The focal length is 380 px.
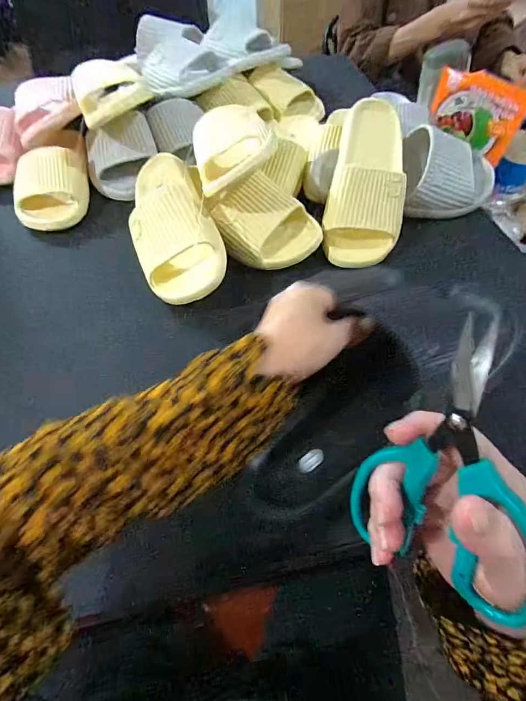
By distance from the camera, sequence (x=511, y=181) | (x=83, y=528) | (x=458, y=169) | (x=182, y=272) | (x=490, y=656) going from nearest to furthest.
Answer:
(x=83, y=528) → (x=490, y=656) → (x=182, y=272) → (x=458, y=169) → (x=511, y=181)

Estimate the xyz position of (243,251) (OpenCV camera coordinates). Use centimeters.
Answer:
(-2.5, -12.6, 48.1)

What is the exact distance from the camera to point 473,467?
0.18 m

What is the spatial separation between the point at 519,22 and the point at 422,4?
1.54 m

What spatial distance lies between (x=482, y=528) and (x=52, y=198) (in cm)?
63.6

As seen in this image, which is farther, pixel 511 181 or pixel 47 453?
pixel 511 181

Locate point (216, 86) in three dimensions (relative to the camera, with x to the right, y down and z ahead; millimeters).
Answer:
(-80, -451, 648)

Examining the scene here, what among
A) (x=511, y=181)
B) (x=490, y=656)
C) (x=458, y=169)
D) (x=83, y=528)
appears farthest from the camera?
(x=511, y=181)

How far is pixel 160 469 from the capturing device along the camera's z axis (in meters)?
0.24

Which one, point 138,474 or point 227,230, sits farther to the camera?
point 227,230

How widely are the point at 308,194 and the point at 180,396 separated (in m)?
0.42

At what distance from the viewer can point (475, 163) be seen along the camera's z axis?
55.1 cm

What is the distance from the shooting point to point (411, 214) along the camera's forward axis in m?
0.53

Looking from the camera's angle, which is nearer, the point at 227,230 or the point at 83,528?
the point at 83,528

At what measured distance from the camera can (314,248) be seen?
1.592 feet

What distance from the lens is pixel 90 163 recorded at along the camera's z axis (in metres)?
0.59

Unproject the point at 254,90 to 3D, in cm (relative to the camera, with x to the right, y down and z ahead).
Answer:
(-1.5, -45.6, 66.4)

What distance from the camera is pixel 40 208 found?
554 millimetres

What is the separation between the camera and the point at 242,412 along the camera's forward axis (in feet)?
0.81

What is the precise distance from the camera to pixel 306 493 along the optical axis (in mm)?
352

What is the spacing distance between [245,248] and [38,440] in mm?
335

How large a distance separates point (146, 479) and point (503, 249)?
55.3 cm

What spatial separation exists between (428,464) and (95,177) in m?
0.61
